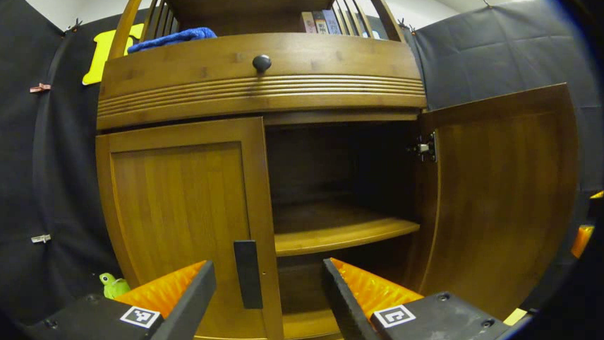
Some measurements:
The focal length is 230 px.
**Question:** From this vantage point, how far off is the shelf near (339, 229) (centimeters)?
**Answer:** Maybe 40.6 cm.

**Question:** From this vantage point, how far off is the small toy near (115, 286) (centimeters)?
**Answer:** Maybe 34.9 cm.

**Question:** From this vantage point, how far off is the cloth near (171, 38) (centimeters)?
**Answer:** Maybe 30.5 cm.

**Question:** From this vantage point, how far off is the shoe cabinet near (262, 84) (centimeters)?
**Answer:** Maybe 30.0 cm.

**Question:** From this vantage point, how far off is point (283, 93) (centimeters)?
**Answer:** Maybe 30.5 cm.

